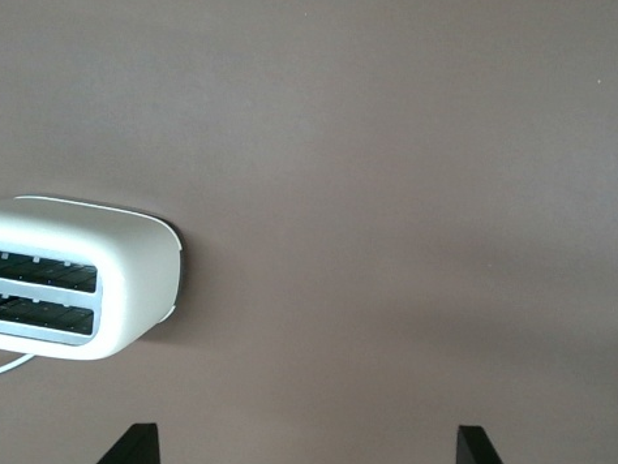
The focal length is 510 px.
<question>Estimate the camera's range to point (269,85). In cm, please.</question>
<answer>It's about 60.0 centimeters away.</answer>
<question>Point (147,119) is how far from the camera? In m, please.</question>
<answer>That's 0.613 meters.</answer>
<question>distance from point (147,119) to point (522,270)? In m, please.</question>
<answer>approx 0.484 meters</answer>
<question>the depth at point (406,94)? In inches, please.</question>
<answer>About 23.2 inches from the camera.</answer>
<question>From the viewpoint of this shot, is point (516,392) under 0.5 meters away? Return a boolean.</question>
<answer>False</answer>
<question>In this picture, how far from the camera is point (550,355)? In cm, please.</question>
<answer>Maybe 61.2 centimeters.</answer>
